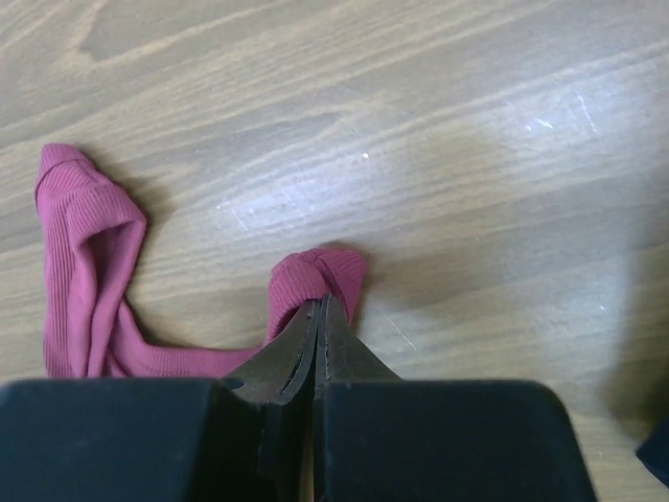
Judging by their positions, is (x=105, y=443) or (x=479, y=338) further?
(x=479, y=338)

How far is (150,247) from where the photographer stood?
8.59 inches

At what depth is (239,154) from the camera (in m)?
0.192

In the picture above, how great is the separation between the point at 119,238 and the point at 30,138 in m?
0.080

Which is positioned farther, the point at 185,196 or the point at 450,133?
the point at 185,196

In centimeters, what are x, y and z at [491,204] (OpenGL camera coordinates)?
(6.2, 2.0, -16.5)

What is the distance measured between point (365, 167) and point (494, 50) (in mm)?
66

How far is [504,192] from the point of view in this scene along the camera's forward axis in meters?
0.162

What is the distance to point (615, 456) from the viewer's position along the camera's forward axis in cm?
17.0

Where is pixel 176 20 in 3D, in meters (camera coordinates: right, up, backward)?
(-0.074, 0.107, -0.188)

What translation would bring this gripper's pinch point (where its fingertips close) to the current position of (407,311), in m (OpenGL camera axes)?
(0.037, -0.006, -0.035)

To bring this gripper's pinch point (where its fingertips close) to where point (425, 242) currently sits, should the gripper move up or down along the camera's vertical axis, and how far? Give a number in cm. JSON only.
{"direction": "up", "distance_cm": 2.4}

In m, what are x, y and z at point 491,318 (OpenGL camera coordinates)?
(0.065, -0.027, -0.174)

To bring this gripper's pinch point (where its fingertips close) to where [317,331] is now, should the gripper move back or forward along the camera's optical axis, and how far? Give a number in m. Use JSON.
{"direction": "back", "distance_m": 0.040}

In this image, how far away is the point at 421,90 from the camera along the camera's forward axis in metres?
0.163

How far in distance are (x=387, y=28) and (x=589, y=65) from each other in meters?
0.075

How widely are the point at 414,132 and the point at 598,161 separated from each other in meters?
0.069

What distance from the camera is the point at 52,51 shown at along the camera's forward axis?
0.692 feet

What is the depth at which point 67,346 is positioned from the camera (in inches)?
9.04

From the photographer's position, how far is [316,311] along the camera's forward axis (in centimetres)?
12.8

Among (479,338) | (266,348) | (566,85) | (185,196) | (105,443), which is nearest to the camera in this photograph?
(105,443)

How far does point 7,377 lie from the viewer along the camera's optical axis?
0.902ft

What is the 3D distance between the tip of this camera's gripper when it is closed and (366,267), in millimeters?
38

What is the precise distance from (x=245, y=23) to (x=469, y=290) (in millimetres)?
150

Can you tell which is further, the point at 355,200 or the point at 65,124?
the point at 65,124

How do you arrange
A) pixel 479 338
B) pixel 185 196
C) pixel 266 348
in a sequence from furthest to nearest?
pixel 185 196 → pixel 479 338 → pixel 266 348

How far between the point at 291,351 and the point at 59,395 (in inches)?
2.45
